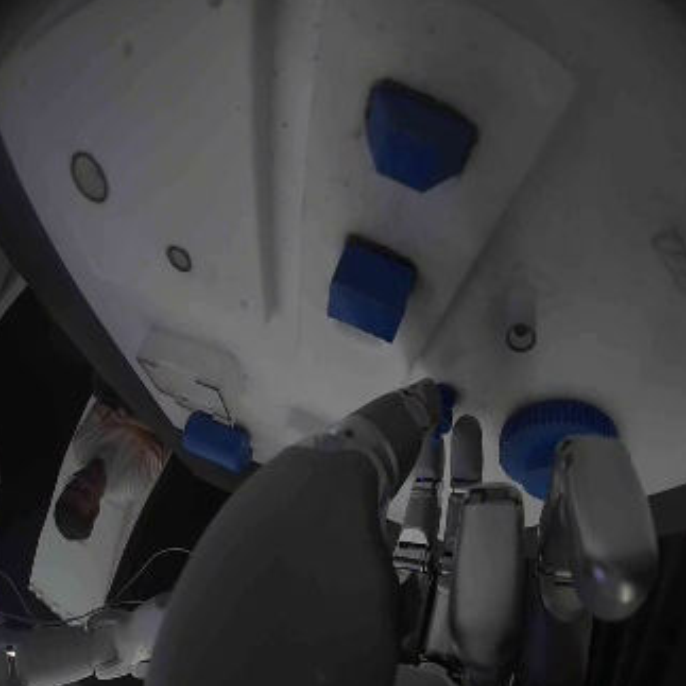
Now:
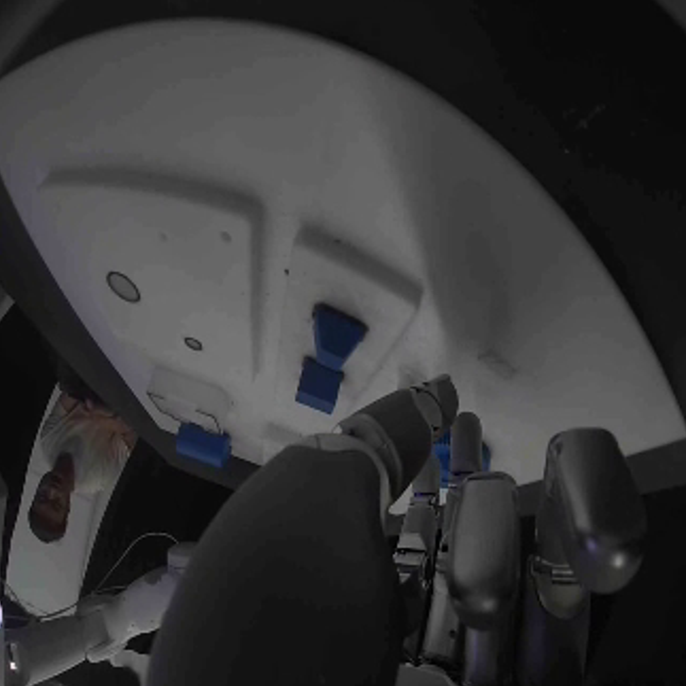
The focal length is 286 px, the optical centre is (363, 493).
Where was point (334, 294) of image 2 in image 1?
[412, 69]
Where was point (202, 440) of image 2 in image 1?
[214, 435]
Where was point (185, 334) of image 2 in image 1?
[168, 243]
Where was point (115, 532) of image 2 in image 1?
[143, 543]
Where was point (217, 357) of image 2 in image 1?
[214, 283]
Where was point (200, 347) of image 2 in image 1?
[189, 264]
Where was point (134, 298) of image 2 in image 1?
[102, 194]
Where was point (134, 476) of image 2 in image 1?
[166, 490]
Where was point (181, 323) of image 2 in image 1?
[161, 222]
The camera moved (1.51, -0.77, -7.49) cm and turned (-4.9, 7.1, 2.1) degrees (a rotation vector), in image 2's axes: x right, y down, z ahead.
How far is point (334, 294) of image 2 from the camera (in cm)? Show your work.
Same point in image 1: (412, 69)
Lens distortion: too large to triangulate
Depth by eye ≈ 10.1 cm
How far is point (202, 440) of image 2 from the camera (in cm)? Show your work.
Same point in image 1: (214, 435)
Lens distortion: too large to triangulate
Depth by eye ≈ 28.6 cm
